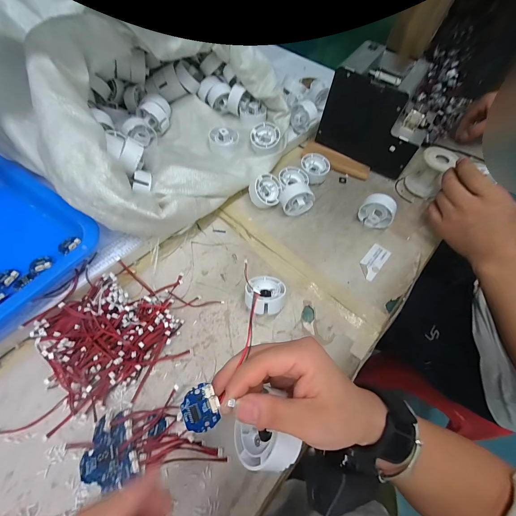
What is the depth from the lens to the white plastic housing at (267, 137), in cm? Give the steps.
Opposite edges: (249, 136), (281, 136)
Physical size parallel to the image plane ≈ 5.9 cm
Apparent size = 281 - 249 = 32 px
Focal length ≈ 260 px
Depth = focal length × physical size / apparent size = 260 × 5.9 / 32 = 47.9 cm
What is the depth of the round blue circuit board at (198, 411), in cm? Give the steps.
Opposite edges: (200, 383), (200, 433)
Physical size parallel to the image plane ≈ 3.2 cm
Apparent size = 433 - 383 = 50 px
Depth = focal length × physical size / apparent size = 260 × 3.2 / 50 = 16.6 cm
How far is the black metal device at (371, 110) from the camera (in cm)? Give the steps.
Opposite edges: (423, 59), (381, 175)
Physical size parallel to the image plane ≈ 23.3 cm
Apparent size = √((423 - 381)² + (175 - 59)²) = 123 px
Depth = focal length × physical size / apparent size = 260 × 23.3 / 123 = 49.3 cm
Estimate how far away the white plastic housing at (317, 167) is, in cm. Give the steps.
Opposite edges: (315, 152), (315, 185)
Physical size parallel to the image plane ≈ 6.1 cm
Apparent size = 185 - 152 = 33 px
Depth = focal length × physical size / apparent size = 260 × 6.1 / 33 = 48.1 cm
